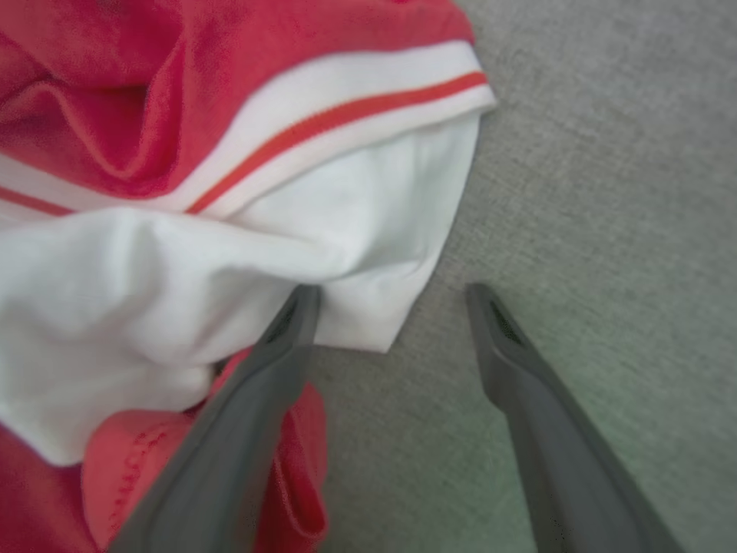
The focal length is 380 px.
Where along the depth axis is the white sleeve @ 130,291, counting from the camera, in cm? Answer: 7.7 cm
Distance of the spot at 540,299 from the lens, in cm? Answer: 9.2 cm
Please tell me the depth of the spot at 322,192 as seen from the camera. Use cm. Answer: 7.5 cm
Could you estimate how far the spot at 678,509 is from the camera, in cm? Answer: 9.0 cm
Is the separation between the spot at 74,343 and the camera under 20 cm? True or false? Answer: true
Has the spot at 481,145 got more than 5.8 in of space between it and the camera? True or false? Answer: false
